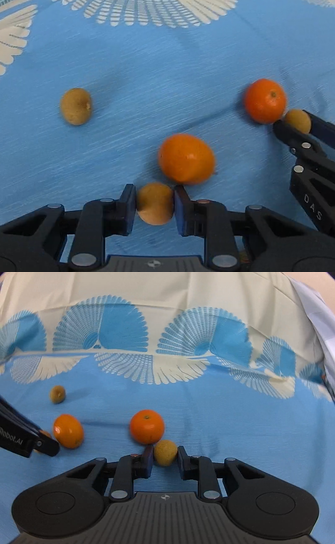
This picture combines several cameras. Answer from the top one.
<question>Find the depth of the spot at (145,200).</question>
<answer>139 mm from the camera.</answer>
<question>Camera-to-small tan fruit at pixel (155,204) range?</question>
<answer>About 137 mm.</answer>
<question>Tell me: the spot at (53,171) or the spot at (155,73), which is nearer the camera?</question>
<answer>I'd say the spot at (53,171).</answer>
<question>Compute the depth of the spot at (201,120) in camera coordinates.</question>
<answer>It's about 195 mm away.</answer>
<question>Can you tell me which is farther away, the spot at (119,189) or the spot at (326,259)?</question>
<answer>The spot at (119,189), it's more distant.</answer>
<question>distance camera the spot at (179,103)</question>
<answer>The spot at (179,103) sits about 199 mm away.</answer>
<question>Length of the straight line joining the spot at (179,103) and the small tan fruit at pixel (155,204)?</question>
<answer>About 93 mm, straight-line.</answer>
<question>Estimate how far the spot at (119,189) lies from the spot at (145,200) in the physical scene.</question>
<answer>Roughly 35 mm.</answer>
